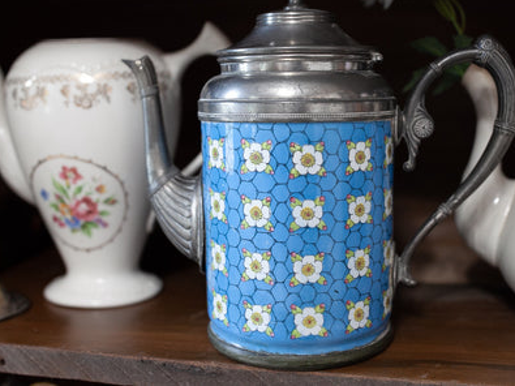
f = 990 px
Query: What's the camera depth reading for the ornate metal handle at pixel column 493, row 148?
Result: approximately 66.5 centimeters
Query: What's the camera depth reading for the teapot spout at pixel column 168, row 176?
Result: approximately 70.2 centimeters
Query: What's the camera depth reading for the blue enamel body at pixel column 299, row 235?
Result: approximately 62.5 centimeters
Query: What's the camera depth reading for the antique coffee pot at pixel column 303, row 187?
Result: approximately 62.0 centimeters
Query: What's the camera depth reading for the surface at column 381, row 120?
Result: approximately 64.1 centimeters
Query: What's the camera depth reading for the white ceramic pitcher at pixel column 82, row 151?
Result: approximately 73.6 centimeters
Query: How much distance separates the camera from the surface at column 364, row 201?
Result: approximately 63.7 centimeters
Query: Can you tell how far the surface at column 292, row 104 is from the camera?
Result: approximately 61.4 centimeters
